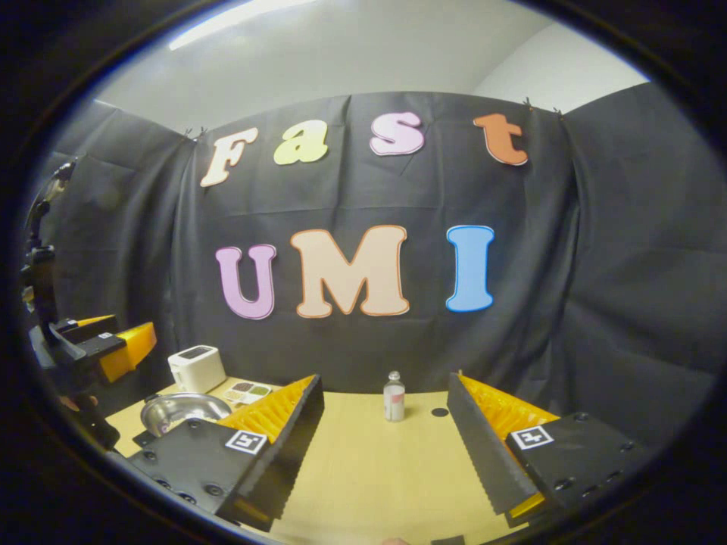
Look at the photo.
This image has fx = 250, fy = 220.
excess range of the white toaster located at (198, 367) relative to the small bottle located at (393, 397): 10.3 cm.
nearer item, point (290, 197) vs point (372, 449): Point (372, 449).
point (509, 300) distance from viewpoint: 70.3 cm.
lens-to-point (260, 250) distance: 79.3 cm.
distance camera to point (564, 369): 59.0 cm.
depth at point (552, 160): 64.2 cm.
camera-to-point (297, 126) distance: 78.0 cm.
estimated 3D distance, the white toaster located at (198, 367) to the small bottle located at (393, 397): 71.9 cm.
